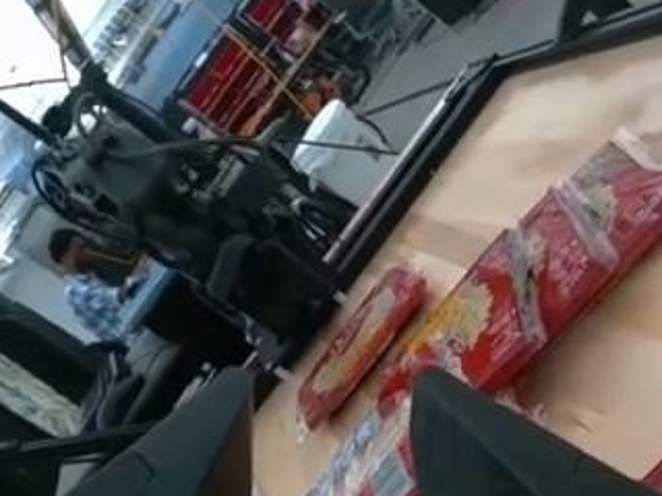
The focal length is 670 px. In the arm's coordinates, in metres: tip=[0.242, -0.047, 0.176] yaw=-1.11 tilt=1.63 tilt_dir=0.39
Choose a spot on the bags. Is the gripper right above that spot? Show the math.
Bags: pixel (491, 300)
Spot straight below the gripper: below the image
Error right in the image ≈ 0.018 m
Error up in the image ≈ 0.319 m
Image right, in the arm's axes = (cos(yaw), sin(yaw)) = (cos(-1.11), sin(-1.11)) = (0.445, -0.896)
Image up, in the arm's axes = (-sin(yaw), cos(yaw)) = (0.896, 0.445)
Move = error right · image right + error up · image up = 0.018 · (0.445, -0.896) + 0.319 · (0.896, 0.445) = (0.294, 0.126) m
Goal = tip + move = (0.242, -0.047) + (0.294, 0.126) = (0.536, 0.079) m
Distance to move = √(0.294² + 0.126²) = 0.320 m
Lined up (within 0.02 m)? 0.320 ≥ 0.02, so no
